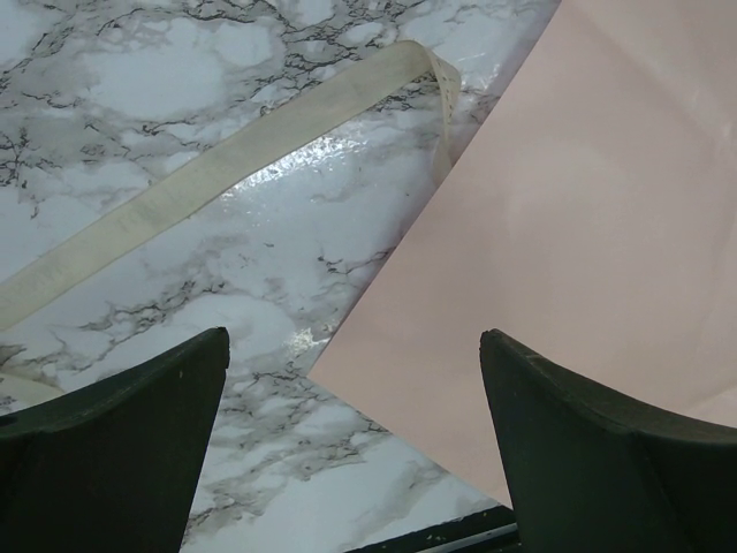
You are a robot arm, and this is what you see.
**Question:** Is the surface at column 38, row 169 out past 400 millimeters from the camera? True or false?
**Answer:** false

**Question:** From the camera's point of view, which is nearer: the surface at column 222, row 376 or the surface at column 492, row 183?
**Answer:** the surface at column 222, row 376

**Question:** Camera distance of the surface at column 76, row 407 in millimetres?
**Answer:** 83 millimeters

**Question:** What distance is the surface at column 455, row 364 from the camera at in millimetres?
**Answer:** 305 millimeters

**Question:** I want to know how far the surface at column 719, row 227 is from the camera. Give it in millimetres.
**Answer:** 284 millimeters

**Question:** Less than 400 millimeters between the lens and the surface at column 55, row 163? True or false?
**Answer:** true

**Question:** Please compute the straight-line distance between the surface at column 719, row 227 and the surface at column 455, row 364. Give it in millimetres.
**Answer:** 189 millimeters

